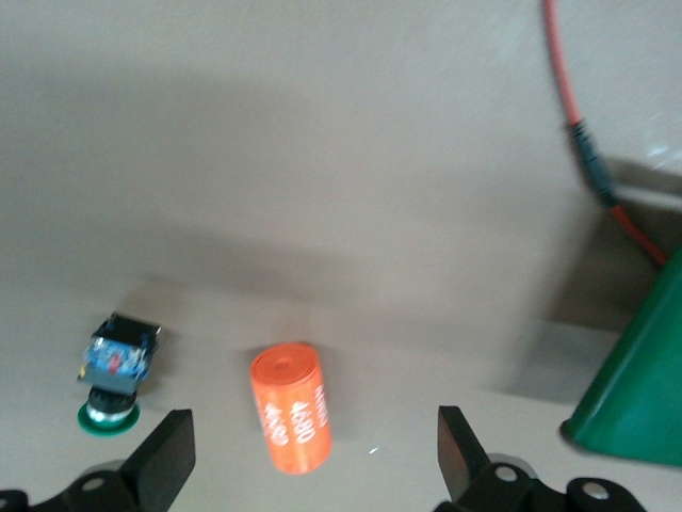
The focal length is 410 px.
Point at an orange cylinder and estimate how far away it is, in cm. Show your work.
Pixel: (291, 406)
Edge pixels: (281, 343), (302, 474)
Span in pixels = √((302 - 281)² + (474 - 343)²) = 133 px
True span ≈ 9.4 cm
Depth = focal length · true span / span in pixels = 410 · 9.4 / 133 = 29.0 cm
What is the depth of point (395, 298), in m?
0.282
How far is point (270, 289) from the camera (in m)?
0.276
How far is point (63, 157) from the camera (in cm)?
23.3
